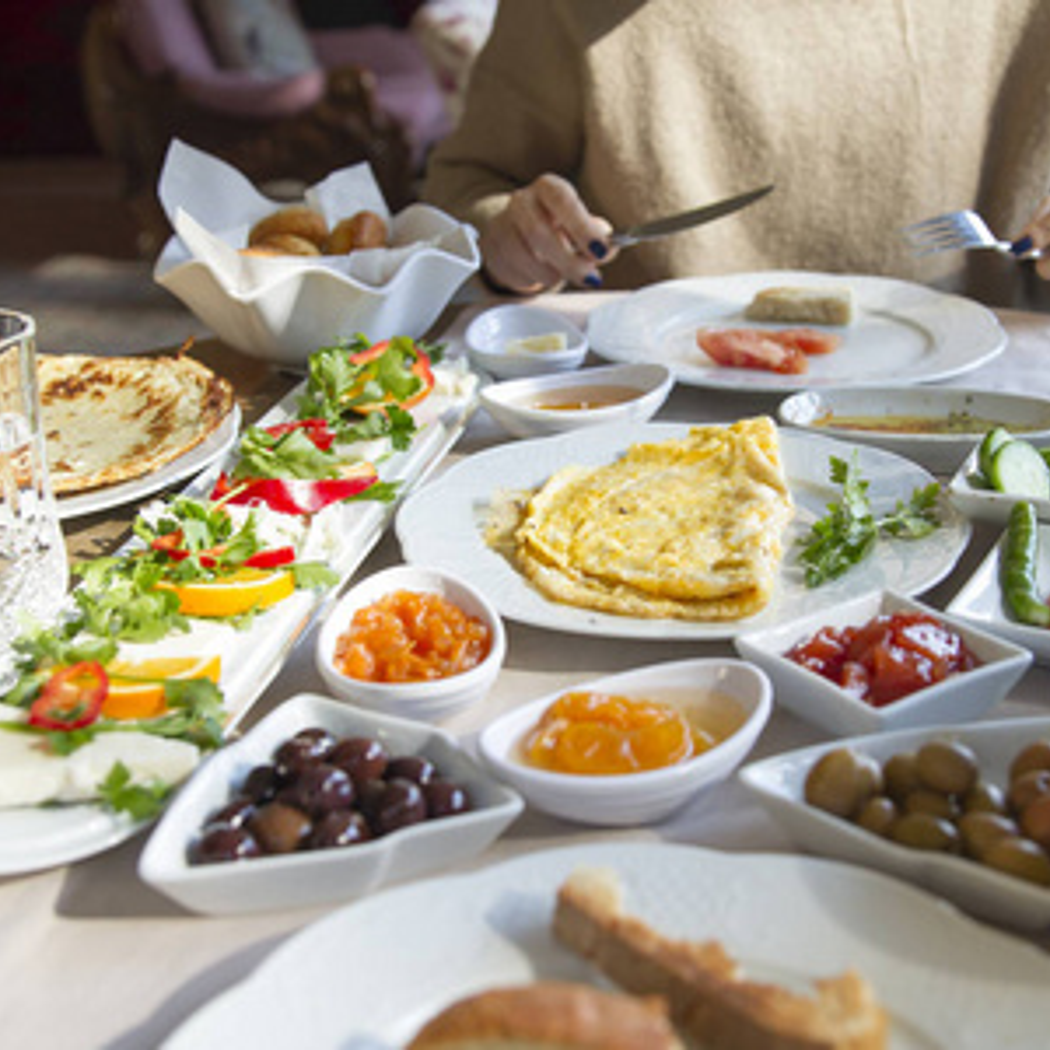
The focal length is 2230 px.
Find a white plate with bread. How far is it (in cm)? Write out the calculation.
Location: (810, 302)
Edges: (589, 323), (1006, 337)
Size in the image = sqrt((1006 - 589)**2 + (337 - 323)**2) = 417 px
True size ~ 24.4 cm
Distance = focal length * true size / size in the image = 2230 * 24.4 / 417 = 130.5 cm
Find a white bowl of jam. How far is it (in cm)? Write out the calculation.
Location: (631, 740)
Edges: (491, 771), (771, 705)
Size in the image = sqrt((771 - 491)**2 + (771 - 705)**2) = 288 px
True size ~ 10.3 cm
Distance = focal length * true size / size in the image = 2230 * 10.3 / 288 = 79.8 cm
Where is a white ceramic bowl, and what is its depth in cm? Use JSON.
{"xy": [946, 866], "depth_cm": 71.6}
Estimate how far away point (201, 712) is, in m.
0.799
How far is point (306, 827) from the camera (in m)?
0.744
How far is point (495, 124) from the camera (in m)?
1.563
